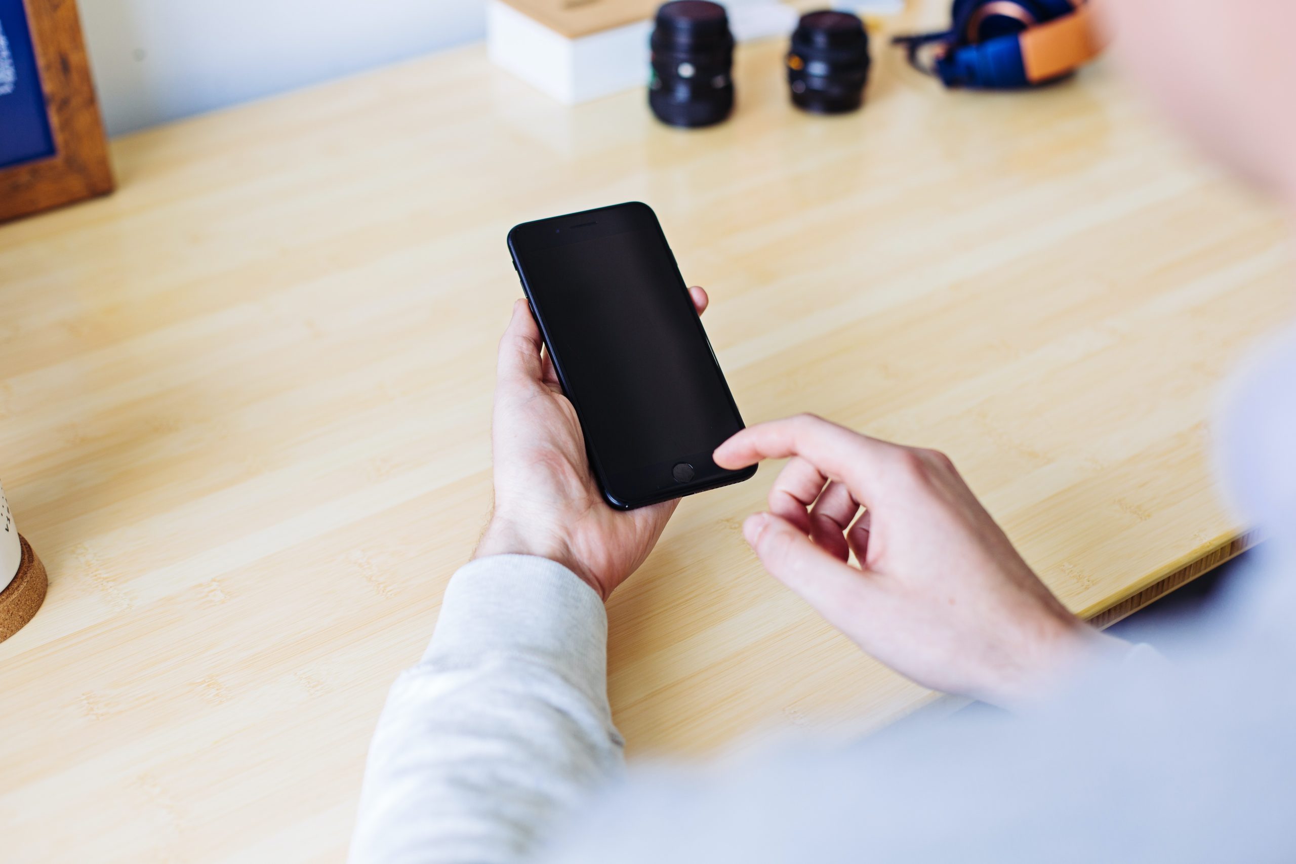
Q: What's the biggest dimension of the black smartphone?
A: Looks like 5.2 in.
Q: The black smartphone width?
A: Just about 2.6 in.
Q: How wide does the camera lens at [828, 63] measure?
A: I'd say 2.4 in.
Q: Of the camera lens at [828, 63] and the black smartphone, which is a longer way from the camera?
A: The camera lens is the farther one.
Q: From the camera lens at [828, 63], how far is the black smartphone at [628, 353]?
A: Straight line: 13.6 in.
